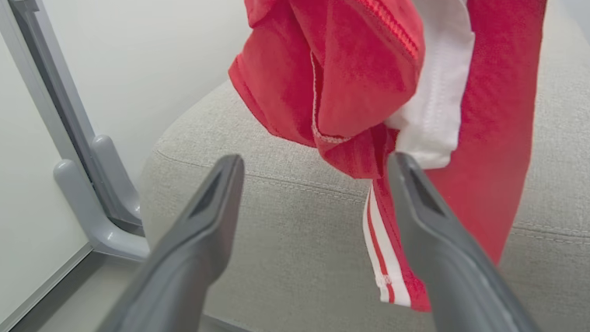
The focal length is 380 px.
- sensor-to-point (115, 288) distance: 73.1 cm.
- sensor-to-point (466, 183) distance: 18.1 cm.
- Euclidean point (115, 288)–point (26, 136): 31.1 cm.
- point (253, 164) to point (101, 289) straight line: 51.9 cm.
